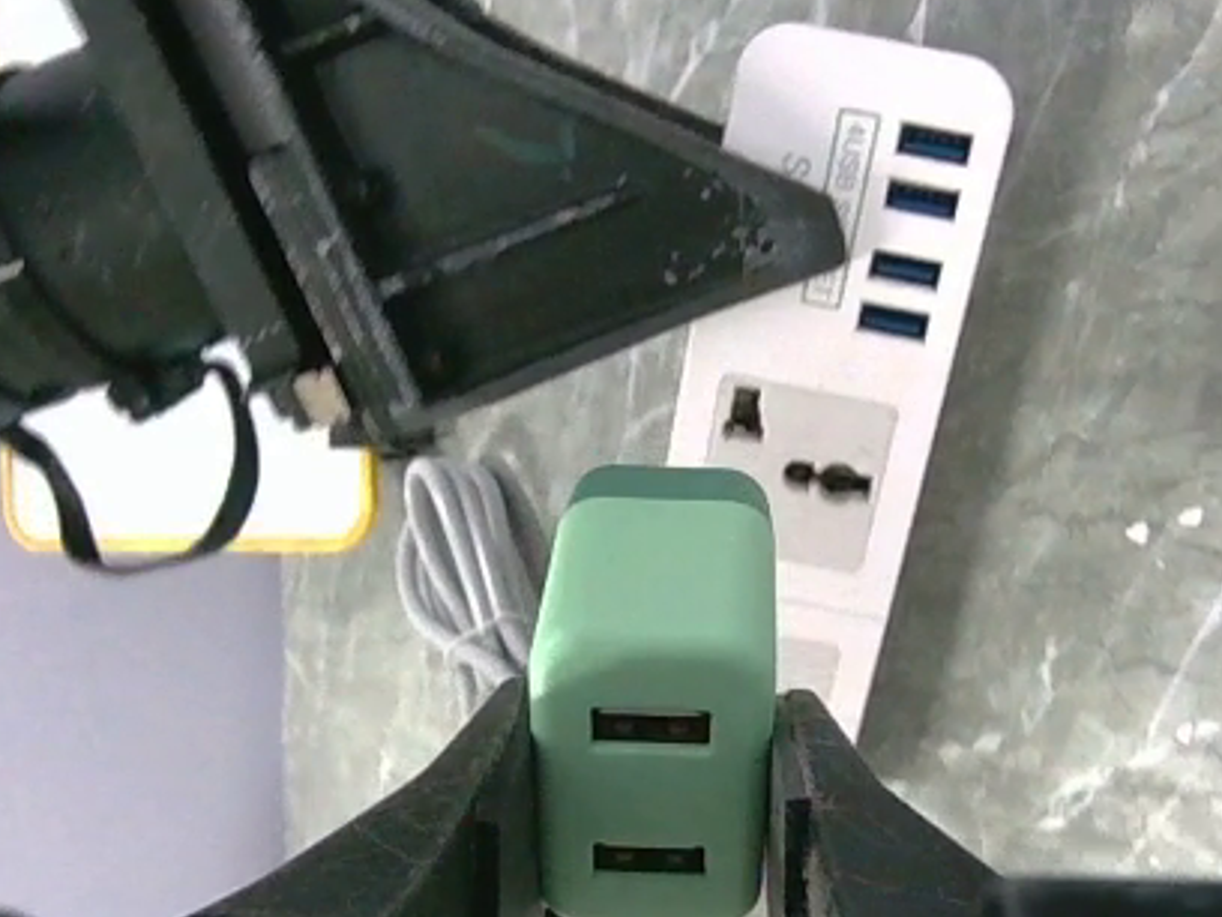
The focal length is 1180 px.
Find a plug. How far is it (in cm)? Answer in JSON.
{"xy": [651, 696], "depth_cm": 12.6}
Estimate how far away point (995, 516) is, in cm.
23.3
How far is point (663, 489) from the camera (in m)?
0.148
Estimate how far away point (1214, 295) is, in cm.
19.1
